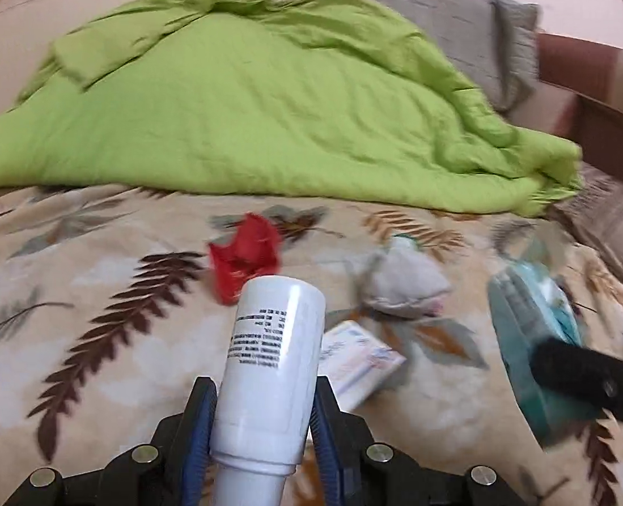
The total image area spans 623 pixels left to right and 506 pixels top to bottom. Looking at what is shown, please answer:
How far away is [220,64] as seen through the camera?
523 mm

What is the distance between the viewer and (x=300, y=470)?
15.2 cm

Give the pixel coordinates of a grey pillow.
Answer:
(429, 11)

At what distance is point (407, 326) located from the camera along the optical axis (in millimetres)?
275

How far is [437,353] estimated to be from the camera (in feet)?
0.812

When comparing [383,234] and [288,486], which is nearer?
[288,486]

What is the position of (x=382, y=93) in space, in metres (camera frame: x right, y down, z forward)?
(0.145, -0.311, 0.619)

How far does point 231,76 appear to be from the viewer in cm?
52.4

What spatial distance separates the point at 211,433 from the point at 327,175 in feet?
1.471

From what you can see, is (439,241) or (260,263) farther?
(439,241)

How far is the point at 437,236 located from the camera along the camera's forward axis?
42.8 centimetres

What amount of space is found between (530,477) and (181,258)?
33.6 cm

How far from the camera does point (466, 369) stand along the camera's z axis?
0.765ft

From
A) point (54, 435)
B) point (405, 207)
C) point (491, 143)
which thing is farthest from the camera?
point (491, 143)

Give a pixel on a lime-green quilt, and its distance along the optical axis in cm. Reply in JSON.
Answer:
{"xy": [242, 107], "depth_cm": 51.8}

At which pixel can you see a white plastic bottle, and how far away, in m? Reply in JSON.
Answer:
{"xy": [271, 379], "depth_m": 0.094}

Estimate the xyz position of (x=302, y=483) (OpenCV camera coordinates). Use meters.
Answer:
(-0.001, 0.113, 0.145)

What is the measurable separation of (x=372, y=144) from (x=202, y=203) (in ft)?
1.000

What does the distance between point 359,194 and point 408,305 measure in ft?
0.897

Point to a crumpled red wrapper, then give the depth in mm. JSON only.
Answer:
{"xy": [245, 260], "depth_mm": 288}

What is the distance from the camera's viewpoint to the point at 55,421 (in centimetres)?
13.8
